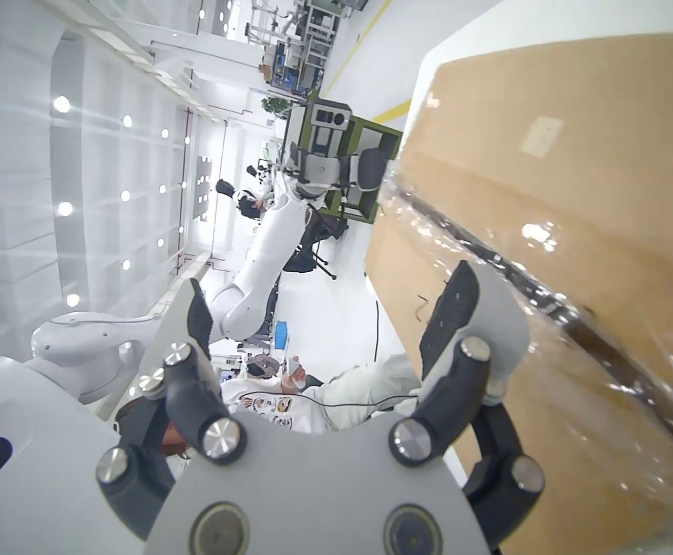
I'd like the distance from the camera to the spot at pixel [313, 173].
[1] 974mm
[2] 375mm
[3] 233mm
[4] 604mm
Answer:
[2]
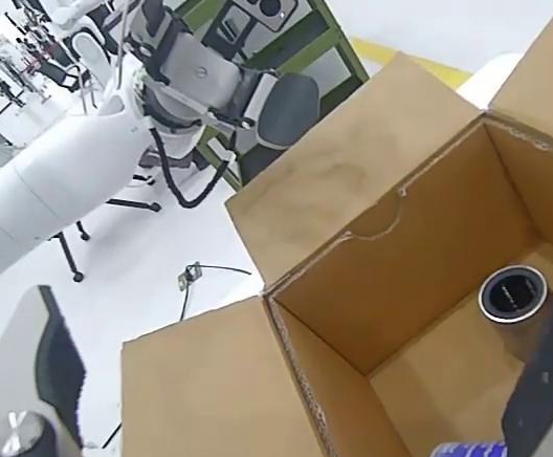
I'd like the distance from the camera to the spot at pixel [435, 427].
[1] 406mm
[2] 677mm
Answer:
[1]
